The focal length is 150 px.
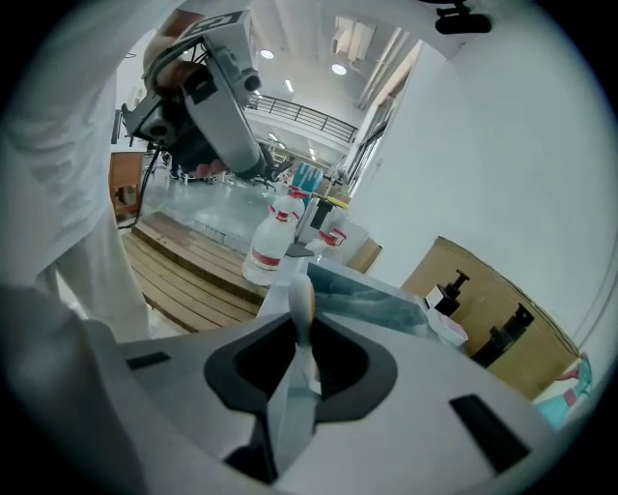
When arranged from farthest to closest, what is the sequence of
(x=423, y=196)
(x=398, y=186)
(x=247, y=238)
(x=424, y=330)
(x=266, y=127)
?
(x=266, y=127) → (x=247, y=238) → (x=398, y=186) → (x=423, y=196) → (x=424, y=330)

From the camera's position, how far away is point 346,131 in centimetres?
513.6

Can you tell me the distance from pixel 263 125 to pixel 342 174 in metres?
4.19

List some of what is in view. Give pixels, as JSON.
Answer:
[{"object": "handle", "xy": [301, 295]}]

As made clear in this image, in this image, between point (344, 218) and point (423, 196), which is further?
point (344, 218)

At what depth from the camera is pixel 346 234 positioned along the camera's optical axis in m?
1.15

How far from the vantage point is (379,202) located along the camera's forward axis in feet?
3.98

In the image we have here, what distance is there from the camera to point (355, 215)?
5.625 feet

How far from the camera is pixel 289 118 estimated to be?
16.098 ft

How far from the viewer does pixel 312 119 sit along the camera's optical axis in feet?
16.22

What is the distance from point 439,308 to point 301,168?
2.36m

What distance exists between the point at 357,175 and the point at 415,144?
300.9cm

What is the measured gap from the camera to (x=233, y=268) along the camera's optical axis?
40.57 inches

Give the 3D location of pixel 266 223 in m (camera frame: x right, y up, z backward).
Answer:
(-0.265, 0.121, -0.864)

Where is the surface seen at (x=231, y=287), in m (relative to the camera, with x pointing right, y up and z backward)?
(-0.542, -0.305, -0.920)

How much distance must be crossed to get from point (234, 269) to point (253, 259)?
0.26 meters

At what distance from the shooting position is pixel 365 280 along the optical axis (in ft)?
1.06

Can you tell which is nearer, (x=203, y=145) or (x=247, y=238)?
(x=203, y=145)
